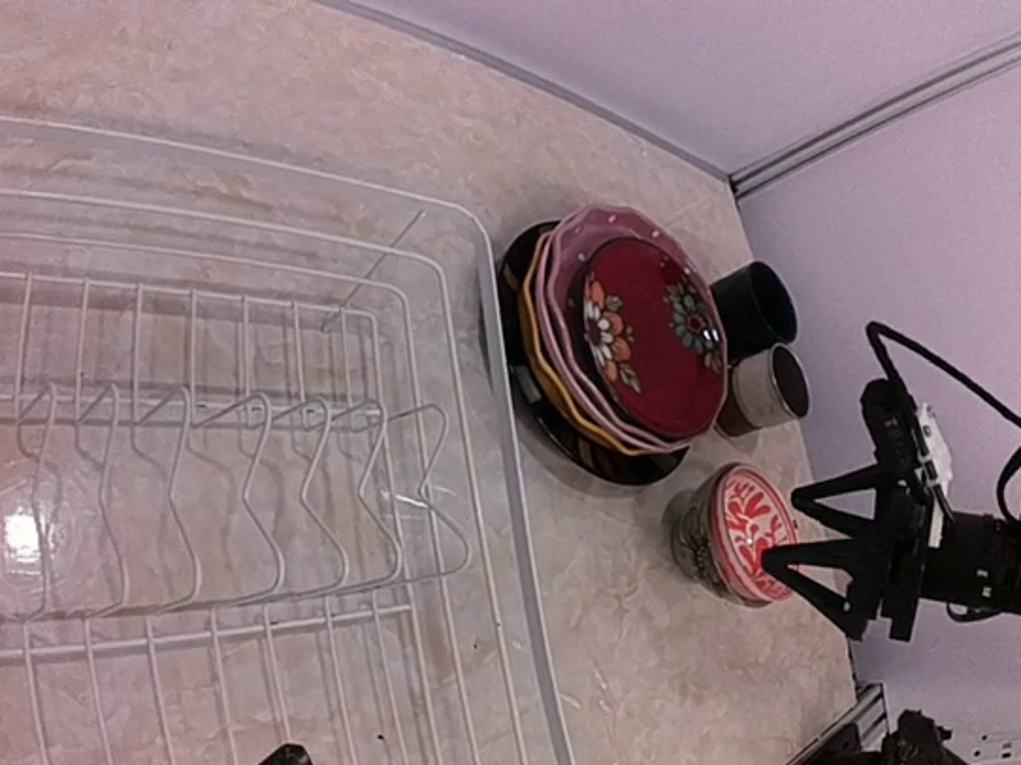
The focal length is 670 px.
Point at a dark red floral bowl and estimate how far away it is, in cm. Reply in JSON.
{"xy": [652, 330], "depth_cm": 50.8}
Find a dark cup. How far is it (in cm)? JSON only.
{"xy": [752, 300], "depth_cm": 60.0}
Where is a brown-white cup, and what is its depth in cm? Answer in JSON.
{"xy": [769, 385], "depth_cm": 59.5}
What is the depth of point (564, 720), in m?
0.424
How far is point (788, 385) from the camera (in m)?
0.607
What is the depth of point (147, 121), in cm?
30.5
